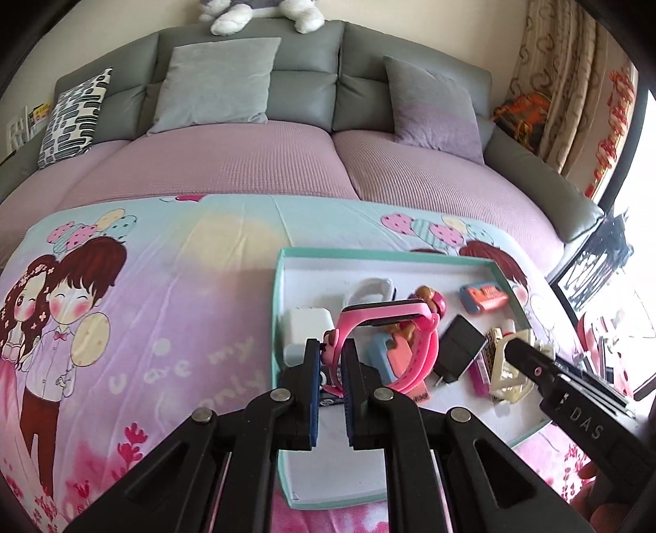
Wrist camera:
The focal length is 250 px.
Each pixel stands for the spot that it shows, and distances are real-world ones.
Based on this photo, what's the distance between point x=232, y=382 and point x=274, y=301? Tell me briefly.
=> Roughly 0.079 m in a straight line.
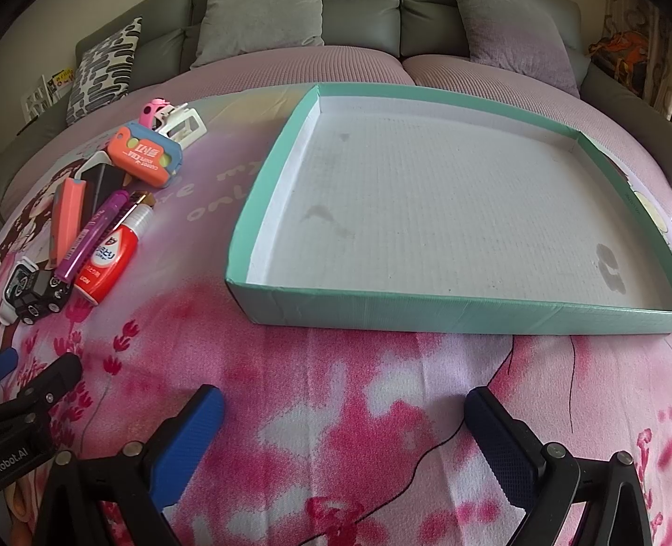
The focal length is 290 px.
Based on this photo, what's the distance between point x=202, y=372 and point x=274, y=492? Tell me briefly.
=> Roughly 0.057 m in a straight line.
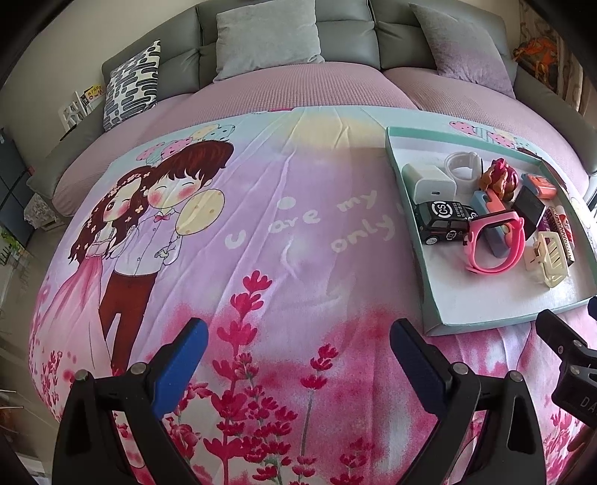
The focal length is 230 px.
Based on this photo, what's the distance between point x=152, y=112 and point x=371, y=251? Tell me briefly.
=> Roughly 0.966 m in a straight line.
